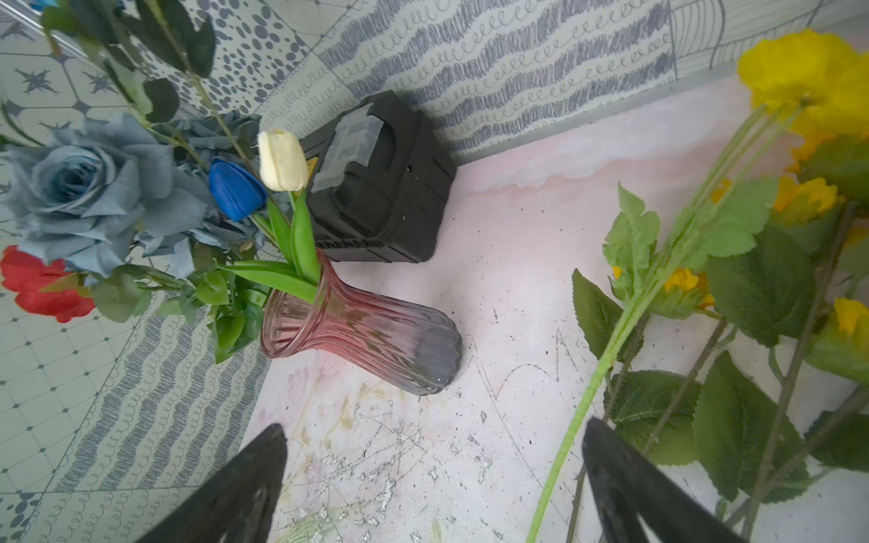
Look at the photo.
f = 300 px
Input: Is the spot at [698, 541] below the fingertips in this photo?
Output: yes
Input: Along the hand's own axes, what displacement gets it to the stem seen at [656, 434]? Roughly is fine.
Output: right by 17 cm, down by 12 cm, forward by 9 cm
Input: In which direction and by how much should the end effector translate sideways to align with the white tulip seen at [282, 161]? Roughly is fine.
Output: left by 11 cm
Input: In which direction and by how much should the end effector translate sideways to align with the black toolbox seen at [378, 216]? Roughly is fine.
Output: left by 7 cm
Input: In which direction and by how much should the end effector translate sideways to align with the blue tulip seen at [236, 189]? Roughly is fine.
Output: left by 15 cm
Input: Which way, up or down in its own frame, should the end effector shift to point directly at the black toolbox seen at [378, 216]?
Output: down
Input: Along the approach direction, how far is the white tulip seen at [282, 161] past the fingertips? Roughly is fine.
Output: 18 cm
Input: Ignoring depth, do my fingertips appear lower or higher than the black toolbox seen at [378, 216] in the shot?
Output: lower
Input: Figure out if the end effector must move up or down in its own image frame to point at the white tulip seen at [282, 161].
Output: up
